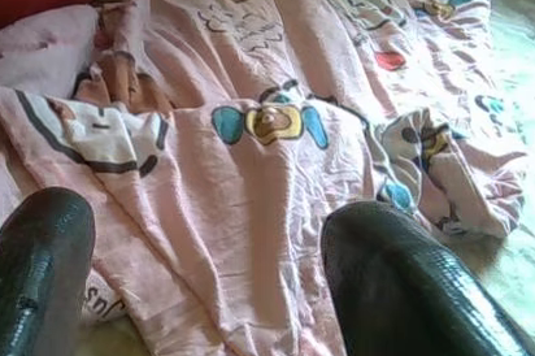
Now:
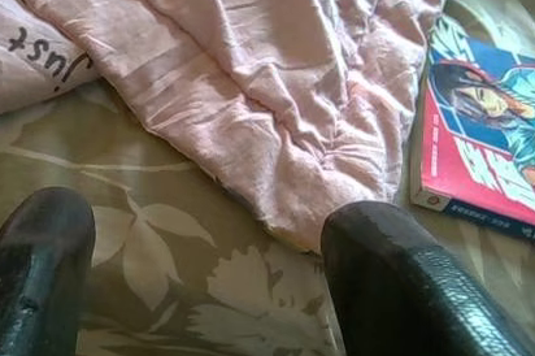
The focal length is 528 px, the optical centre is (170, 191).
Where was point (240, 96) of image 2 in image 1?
[221, 345]
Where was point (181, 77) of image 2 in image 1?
[183, 323]
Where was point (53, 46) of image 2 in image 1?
[100, 292]
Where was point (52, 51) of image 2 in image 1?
[99, 296]
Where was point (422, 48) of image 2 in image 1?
hidden
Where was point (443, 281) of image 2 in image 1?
on the gripper
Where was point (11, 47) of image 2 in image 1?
hidden
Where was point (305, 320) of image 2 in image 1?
out of view
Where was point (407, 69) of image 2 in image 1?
hidden
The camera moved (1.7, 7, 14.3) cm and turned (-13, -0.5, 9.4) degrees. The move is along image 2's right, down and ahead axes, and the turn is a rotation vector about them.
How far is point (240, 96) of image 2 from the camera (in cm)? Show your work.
Match in image 1: (221, 345)
Lens distortion: small
Corrected for the turn = (221, 345) rotated by (13, 0.5, -9.4) degrees = (238, 211)
Disparity in y = 211 - 96 = 115 px
Pixels from centre = 211 - 191 = 20 px
Depth = (focal length * move down - pixels from centre * move ahead) / disparity = (528 * 7 - 20 * 14.3) / 115 = (3696 - 286) / 115 = 3410 / 115 = 29.7 cm
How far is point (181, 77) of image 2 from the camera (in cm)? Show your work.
Match in image 1: (183, 323)
Lens distortion: small
Corrected for the turn = (183, 323) rotated by (13, 0.5, -9.4) degrees = (198, 197)
Disparity in y = 197 - 77 = 120 px
Pixels from centre = 197 - 191 = 6 px
Depth = (focal length * move down - pixels from centre * move ahead) / disparity = (528 * 7 - 6 * 14.3) / 120 = (3696 - 85.8) / 120 = 3610.2 / 120 = 30.1 cm
